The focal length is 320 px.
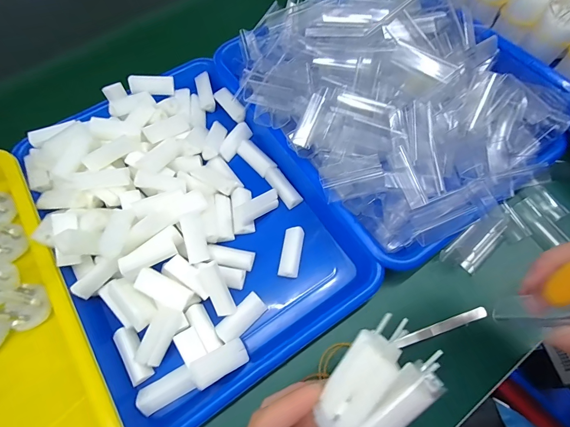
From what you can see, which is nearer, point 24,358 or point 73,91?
point 24,358

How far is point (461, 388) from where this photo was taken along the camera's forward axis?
0.261 m

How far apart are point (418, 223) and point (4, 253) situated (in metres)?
0.382

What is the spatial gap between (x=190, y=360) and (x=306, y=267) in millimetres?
126

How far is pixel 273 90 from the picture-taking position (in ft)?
1.101

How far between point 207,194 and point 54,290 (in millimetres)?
148

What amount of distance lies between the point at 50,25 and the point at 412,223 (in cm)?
184.3

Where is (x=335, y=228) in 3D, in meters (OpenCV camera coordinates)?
(0.049, 0.015, 0.309)

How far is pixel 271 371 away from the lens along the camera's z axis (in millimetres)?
265

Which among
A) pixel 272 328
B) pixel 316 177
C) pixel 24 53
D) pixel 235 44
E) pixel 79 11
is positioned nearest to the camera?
pixel 272 328

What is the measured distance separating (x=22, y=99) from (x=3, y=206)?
1.395 meters

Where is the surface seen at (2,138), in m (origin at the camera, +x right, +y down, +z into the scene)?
(-1.099, -0.290, 1.284)

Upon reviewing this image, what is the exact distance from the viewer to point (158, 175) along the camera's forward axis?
1.037 feet

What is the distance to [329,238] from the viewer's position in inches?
12.45

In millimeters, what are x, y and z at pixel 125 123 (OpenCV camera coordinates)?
(-164, -93, 337)

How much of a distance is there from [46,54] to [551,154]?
1862 millimetres

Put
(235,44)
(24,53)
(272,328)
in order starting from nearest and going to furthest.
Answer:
1. (272,328)
2. (235,44)
3. (24,53)

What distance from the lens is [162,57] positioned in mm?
1878

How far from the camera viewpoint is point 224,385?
25.6 centimetres

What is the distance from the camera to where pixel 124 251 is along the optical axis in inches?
10.59

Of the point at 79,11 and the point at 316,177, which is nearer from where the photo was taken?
the point at 316,177

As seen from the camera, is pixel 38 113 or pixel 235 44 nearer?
pixel 235 44

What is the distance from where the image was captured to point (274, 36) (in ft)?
1.217
